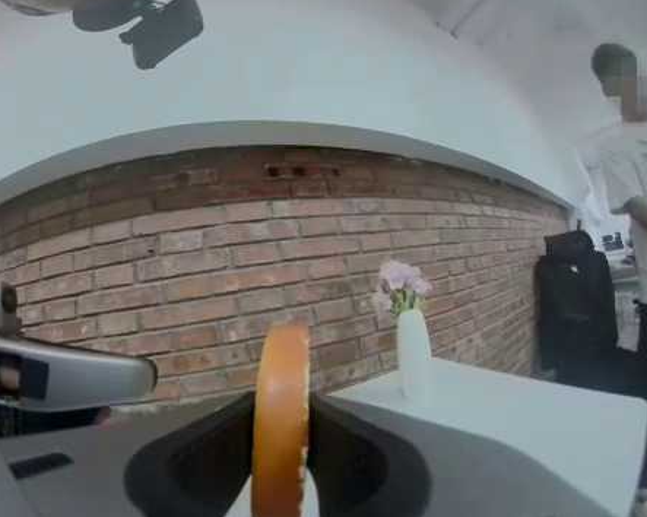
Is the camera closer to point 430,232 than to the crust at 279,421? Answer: Nope
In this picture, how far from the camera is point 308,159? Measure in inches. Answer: 24.6 inches
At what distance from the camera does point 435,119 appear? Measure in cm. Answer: 70.1 centimetres
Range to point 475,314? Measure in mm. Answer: 782 millimetres
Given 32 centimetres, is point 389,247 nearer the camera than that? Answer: Nope
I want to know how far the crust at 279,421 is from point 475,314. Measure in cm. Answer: 95.2 centimetres
